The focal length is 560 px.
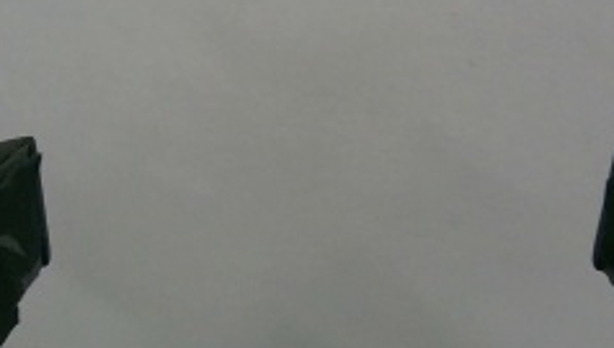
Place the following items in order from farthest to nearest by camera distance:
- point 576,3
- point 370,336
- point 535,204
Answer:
point 576,3
point 535,204
point 370,336

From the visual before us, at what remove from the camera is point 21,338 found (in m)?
0.158

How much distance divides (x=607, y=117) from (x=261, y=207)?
0.129 m

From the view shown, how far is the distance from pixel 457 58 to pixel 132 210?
13.3cm

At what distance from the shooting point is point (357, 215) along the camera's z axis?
18.4 centimetres

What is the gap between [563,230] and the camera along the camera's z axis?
186 mm

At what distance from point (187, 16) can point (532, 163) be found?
14.0cm

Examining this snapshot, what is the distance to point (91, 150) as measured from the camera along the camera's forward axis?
0.614 ft

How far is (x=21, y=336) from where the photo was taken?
15.8 cm

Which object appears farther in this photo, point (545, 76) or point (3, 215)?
point (545, 76)

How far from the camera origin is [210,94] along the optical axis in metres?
0.201

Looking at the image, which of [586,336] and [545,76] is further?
[545,76]

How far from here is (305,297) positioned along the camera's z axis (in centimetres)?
17.0

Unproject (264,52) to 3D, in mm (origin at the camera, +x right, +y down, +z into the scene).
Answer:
(-17, -47, 212)

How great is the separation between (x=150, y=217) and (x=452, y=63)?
125 millimetres

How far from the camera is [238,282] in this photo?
0.559ft

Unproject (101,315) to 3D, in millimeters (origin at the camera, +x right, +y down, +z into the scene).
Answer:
(-60, 41, 163)

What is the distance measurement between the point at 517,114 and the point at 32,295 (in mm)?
172

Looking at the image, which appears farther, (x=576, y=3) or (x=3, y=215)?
(x=576, y=3)

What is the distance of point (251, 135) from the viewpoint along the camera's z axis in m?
0.195

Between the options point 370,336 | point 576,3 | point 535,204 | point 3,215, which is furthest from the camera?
point 576,3

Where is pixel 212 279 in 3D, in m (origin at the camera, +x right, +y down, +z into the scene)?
(-0.029, 0.032, 0.170)

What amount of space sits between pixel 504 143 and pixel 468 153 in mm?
14
